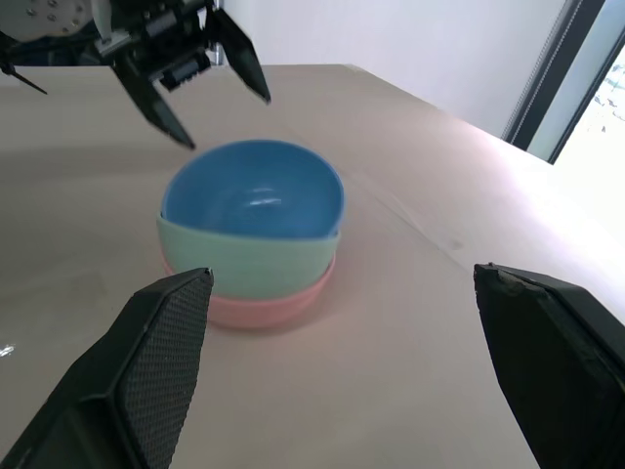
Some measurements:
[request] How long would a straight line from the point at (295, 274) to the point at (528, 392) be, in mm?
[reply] 187 millimeters.
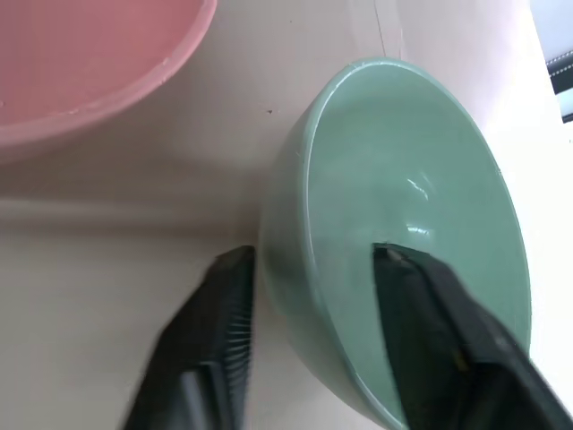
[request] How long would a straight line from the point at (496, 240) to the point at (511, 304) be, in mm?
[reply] 30 millimeters.
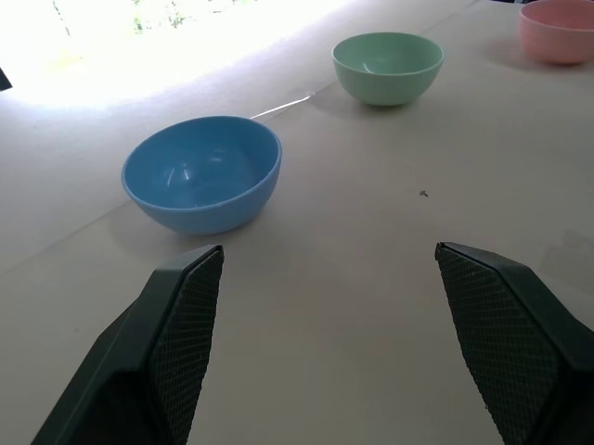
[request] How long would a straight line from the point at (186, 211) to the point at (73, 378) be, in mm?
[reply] 200 millimeters.
